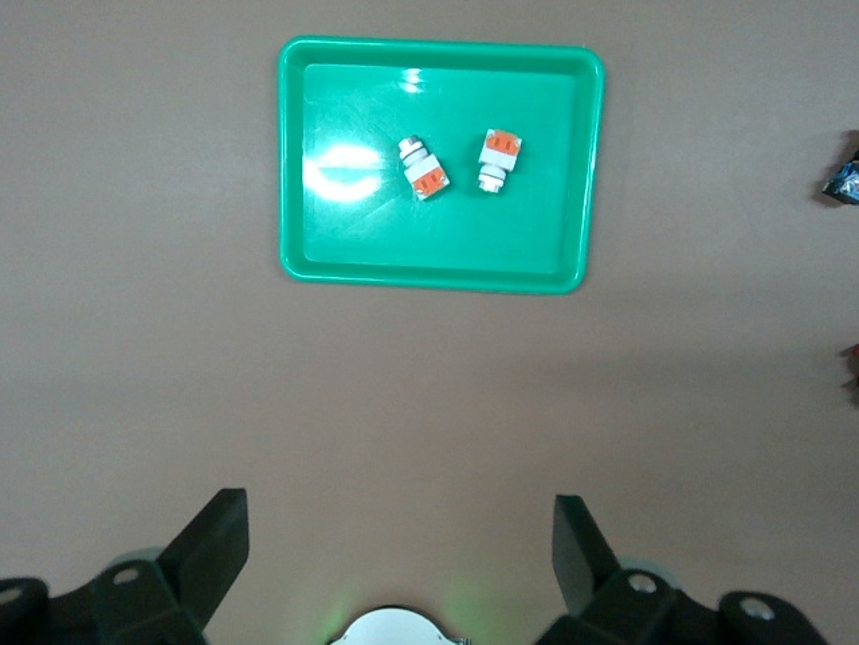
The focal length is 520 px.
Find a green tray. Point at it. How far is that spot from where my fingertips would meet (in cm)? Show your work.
Where the fingertips would meet: at (401, 525), depth ≈ 16.4 cm
Green tray: at (440, 269), depth ≈ 59.4 cm
Forward = object depth - fingertip depth = 59.4 - 16.4 = 43.0 cm
Right of the fingertips ≈ 1.8 cm
Down from the fingertips ≈ -12.9 cm
Distance = sqrt(forward^2 + right^2 + down^2) = sqrt(43.0^2 + 1.8^2 + (-12.9)^2) = 44.9 cm
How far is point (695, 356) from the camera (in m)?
0.609
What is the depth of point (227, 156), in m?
0.577
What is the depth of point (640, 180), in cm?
57.2
